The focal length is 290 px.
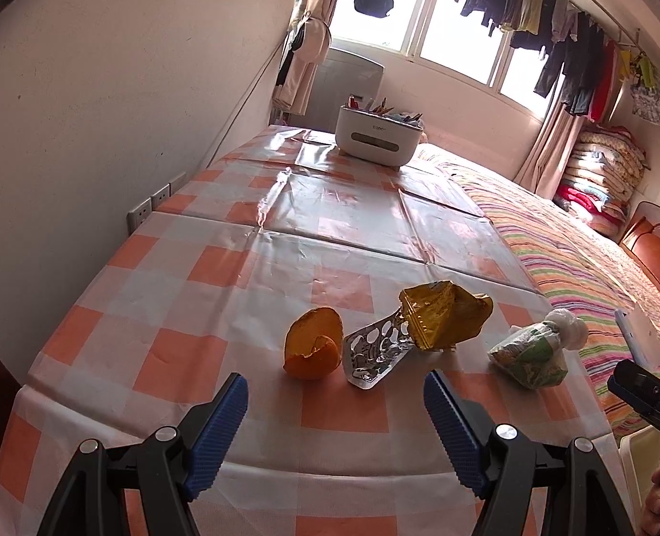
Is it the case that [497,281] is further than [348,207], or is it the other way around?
[348,207]

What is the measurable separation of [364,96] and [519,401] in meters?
1.998

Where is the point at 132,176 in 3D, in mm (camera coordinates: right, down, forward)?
(-396, -194, 472)

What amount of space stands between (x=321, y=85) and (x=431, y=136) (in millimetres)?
1143

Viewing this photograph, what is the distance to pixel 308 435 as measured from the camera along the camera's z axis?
152mm

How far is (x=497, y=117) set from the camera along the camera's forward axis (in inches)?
84.12

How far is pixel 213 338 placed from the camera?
19.3 cm

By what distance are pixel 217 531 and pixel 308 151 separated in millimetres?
678

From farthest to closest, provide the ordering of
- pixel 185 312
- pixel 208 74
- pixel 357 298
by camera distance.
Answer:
pixel 208 74 → pixel 357 298 → pixel 185 312

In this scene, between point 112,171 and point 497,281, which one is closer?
point 497,281

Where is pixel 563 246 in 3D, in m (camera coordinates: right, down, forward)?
(0.647, -0.081, 0.624)

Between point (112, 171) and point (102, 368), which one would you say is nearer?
point (102, 368)

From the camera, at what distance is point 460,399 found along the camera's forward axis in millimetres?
88

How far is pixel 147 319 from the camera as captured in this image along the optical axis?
190 millimetres

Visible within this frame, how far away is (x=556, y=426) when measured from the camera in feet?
0.588

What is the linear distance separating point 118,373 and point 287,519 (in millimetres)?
139

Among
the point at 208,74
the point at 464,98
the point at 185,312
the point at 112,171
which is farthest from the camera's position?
the point at 464,98

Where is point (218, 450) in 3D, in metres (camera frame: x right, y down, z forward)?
(-0.037, 0.058, 0.076)

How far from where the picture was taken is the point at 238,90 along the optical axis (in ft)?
2.834

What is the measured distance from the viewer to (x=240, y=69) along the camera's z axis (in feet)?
2.627

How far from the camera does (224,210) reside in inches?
13.42

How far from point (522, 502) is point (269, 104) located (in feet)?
5.154

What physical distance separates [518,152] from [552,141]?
0.401 m
